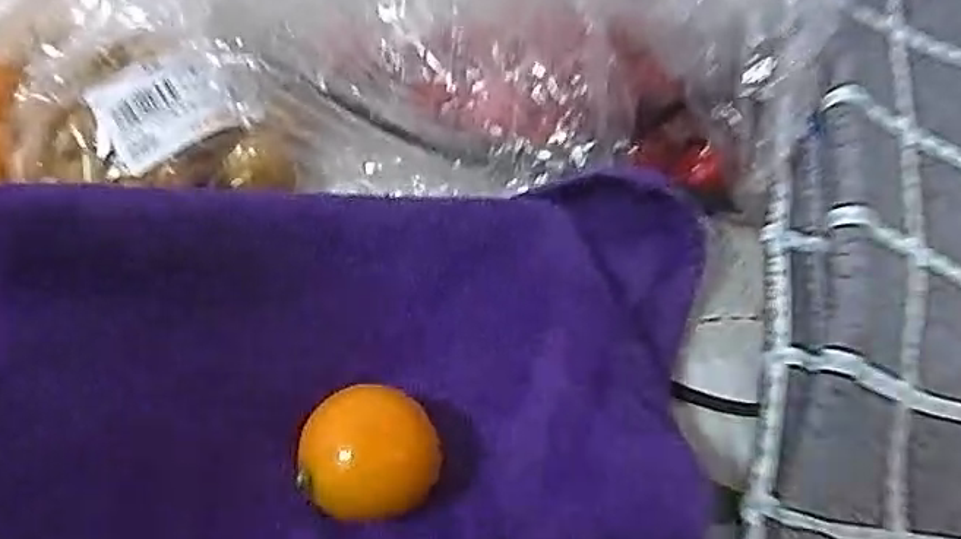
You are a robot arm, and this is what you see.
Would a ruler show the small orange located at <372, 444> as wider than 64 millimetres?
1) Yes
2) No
2)

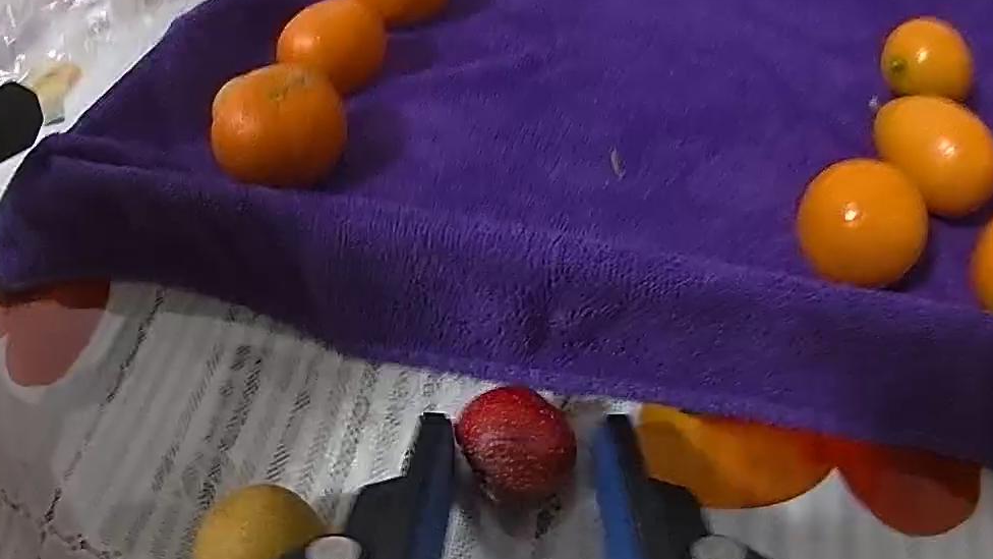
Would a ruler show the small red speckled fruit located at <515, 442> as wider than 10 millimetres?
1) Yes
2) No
1)

